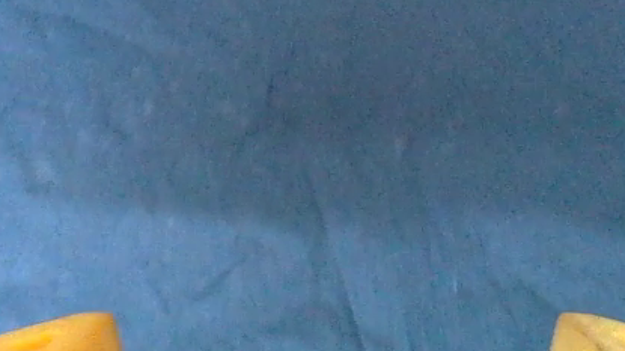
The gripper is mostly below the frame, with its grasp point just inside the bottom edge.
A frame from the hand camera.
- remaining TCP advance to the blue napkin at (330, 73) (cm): 4
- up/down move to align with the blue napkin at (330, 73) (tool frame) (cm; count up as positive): +3
